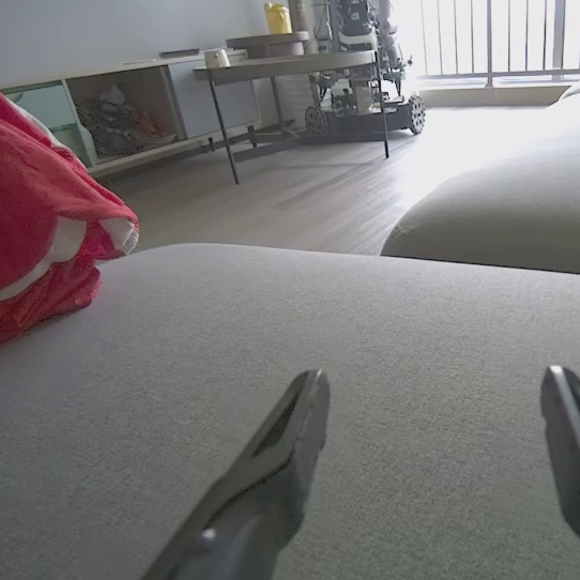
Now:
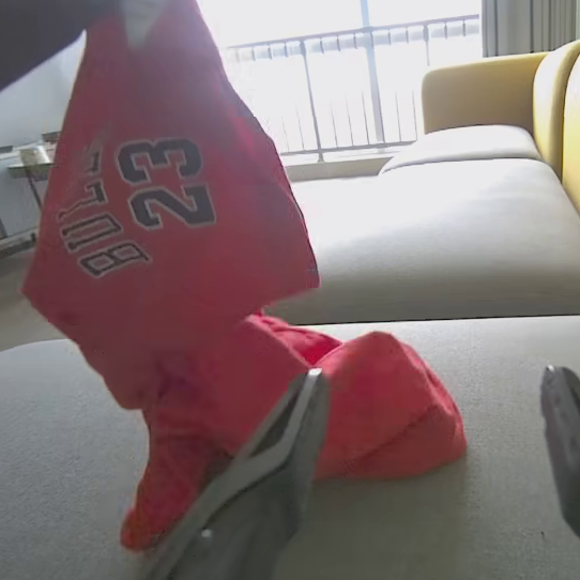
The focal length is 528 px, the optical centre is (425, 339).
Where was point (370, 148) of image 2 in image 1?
[545, 74]
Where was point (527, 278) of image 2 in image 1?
out of view
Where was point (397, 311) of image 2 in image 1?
out of view
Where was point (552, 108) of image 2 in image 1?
out of view
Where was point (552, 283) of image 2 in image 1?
out of view
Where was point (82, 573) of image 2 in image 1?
out of view
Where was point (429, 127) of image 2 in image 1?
out of view
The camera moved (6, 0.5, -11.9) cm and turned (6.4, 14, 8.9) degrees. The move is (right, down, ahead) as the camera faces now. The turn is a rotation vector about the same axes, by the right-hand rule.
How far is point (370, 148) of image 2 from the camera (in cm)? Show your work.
Match in image 1: (545, 74)
Lens distortion: small
Corrected for the turn = (545, 74) rotated by (-6.4, -14, -8.9) degrees = (377, 143)
Shift in x = 377 - 370 = 7 px, too small to triangulate
Depth by eye ≈ 407.4 cm
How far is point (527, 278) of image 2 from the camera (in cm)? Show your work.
Match in image 1: out of view, so can't triangulate
Depth by eye ≈ 71.0 cm
